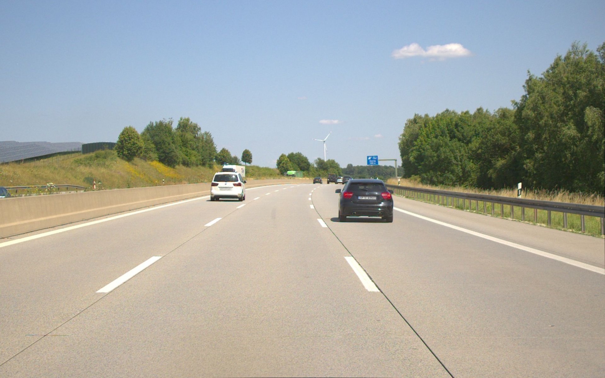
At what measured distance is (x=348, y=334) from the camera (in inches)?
404

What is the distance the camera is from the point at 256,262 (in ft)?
60.2

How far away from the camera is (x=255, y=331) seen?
10338 mm

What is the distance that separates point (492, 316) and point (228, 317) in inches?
112

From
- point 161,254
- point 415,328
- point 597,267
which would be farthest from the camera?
point 161,254

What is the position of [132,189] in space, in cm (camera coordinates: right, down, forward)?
(-683, 18, 4379)

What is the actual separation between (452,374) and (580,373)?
1033mm

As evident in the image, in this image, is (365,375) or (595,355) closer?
(365,375)

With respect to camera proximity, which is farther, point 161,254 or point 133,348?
point 161,254

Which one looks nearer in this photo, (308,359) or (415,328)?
(308,359)

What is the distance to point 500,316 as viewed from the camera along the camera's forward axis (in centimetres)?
1165

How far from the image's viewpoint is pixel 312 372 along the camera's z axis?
8.28m

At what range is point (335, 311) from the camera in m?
12.0

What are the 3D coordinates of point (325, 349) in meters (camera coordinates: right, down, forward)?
(0.22, 1.42, 9.42)

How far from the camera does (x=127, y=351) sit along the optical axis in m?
9.29

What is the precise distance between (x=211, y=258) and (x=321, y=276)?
3718mm

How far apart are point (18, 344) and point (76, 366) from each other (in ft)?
4.42

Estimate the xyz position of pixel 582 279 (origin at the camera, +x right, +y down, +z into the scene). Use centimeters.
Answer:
(418, 139, 1603)

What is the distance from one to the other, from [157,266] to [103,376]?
948 centimetres

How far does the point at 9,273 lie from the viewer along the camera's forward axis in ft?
52.4

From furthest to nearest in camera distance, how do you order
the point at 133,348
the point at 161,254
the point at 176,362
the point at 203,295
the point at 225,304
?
the point at 161,254
the point at 203,295
the point at 225,304
the point at 133,348
the point at 176,362

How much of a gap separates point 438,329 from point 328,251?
1040cm

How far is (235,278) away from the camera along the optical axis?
627 inches
